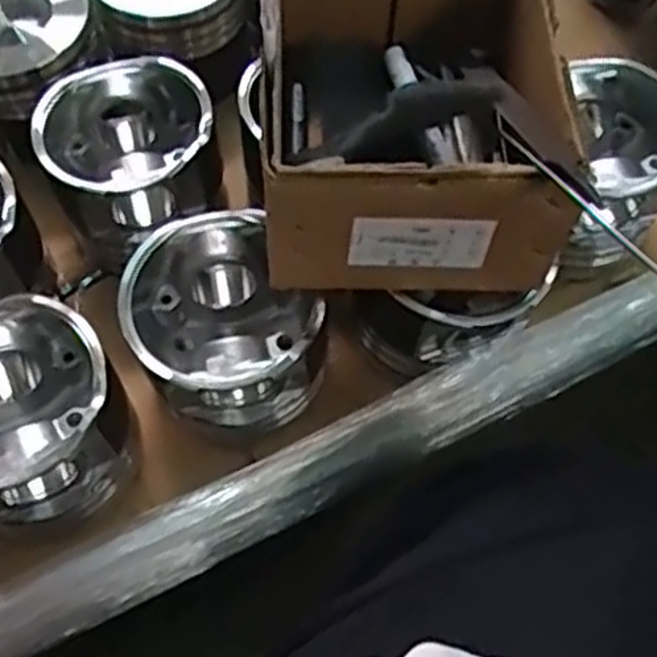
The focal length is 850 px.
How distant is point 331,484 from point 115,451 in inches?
4.93

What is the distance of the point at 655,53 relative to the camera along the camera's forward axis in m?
0.701

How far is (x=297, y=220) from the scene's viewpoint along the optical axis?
0.412 metres

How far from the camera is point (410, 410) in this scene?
495 millimetres

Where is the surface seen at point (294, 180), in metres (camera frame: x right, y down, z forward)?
(-0.015, -0.067, 0.382)

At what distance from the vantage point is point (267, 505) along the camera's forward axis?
486mm

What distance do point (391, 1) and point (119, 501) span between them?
34.7 cm

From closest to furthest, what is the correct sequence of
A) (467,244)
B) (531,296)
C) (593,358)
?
1. (467,244)
2. (531,296)
3. (593,358)

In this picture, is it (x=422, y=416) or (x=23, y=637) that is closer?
(x=23, y=637)

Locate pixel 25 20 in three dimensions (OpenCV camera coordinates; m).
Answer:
(-0.217, -0.221, 0.603)

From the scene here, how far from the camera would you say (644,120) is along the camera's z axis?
57.2cm

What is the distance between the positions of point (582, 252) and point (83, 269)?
34.1cm

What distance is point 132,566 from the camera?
0.457m

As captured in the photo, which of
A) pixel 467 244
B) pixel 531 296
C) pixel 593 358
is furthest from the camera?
pixel 593 358

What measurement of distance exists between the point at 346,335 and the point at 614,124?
23.1 centimetres

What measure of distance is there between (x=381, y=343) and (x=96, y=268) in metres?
0.209

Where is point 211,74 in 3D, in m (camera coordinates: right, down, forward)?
(-0.089, -0.194, 0.647)

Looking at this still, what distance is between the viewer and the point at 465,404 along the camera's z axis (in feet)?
1.674

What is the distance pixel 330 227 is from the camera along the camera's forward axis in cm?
41.5

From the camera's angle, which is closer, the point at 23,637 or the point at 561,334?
the point at 23,637

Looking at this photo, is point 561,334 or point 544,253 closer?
point 544,253

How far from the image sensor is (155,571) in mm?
472

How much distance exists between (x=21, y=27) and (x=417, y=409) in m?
0.391
